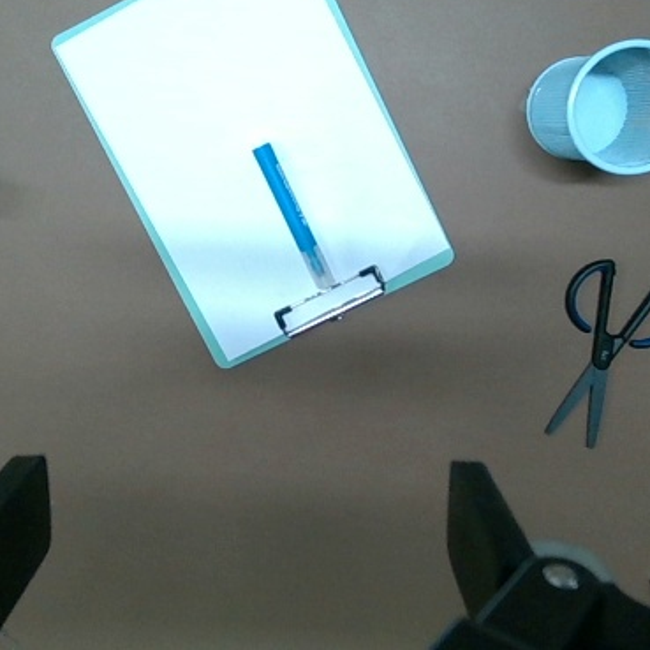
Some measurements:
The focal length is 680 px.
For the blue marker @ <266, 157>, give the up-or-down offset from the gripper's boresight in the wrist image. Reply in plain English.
In the gripper's own frame, the blue marker @ <266, 157>'s up/down displacement from the approach line is 0.073 m up.
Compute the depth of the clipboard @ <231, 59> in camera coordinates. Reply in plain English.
The camera is separated from the clipboard @ <231, 59> by 0.551 m.
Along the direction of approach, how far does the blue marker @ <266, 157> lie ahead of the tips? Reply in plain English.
The remaining forward travel before the fingers are even with the blue marker @ <266, 157> is 0.399 m.
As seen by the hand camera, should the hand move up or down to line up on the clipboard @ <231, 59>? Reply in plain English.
Aiming the end effector at the clipboard @ <231, 59> requires, in the camera image, a move up.
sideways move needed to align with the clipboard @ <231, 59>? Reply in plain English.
The TCP must translate sideways to align with the clipboard @ <231, 59>, by 0.040 m left.
